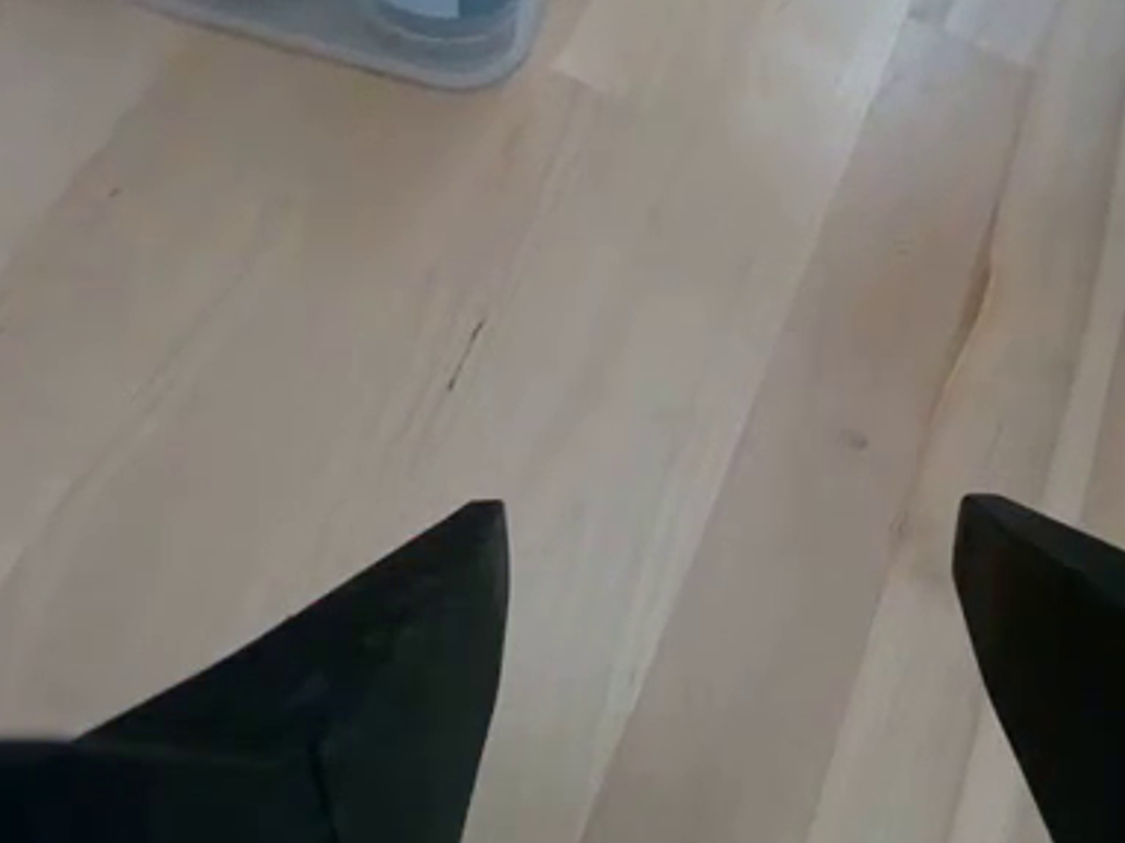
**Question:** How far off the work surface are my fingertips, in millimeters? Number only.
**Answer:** 128

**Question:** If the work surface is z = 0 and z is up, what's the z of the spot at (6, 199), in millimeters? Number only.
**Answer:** 0

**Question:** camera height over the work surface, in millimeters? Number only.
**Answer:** 233

